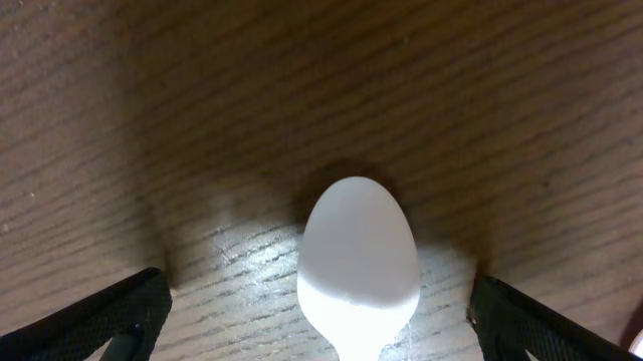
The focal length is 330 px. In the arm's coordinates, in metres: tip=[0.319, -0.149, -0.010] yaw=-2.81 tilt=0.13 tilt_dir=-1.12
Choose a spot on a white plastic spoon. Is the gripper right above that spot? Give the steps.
White plastic spoon: at (357, 251)
Spot straight below the gripper: (317, 298)
Gap right in the image ≈ 0.010 m
Gap up in the image ≈ 0.018 m
Image right, in the arm's axes = (cos(yaw), sin(yaw)) = (cos(-2.81), sin(-2.81)) = (-0.946, -0.326)
Image up, in the arm's axes = (-sin(yaw), cos(yaw)) = (0.326, -0.946)
Move = gap right × image right + gap up × image up = 0.010 × (-0.946, -0.326) + 0.018 × (0.326, -0.946) = (-0.004, -0.020) m
Target = tip + move = (0.319, -0.149) + (-0.004, -0.020) = (0.315, -0.169) m
Distance to move = √((-0.004)² + (-0.020)²) = 0.02040 m
Lined up (within 0.02 m)? 0.02040 ≥ 0.02, so no
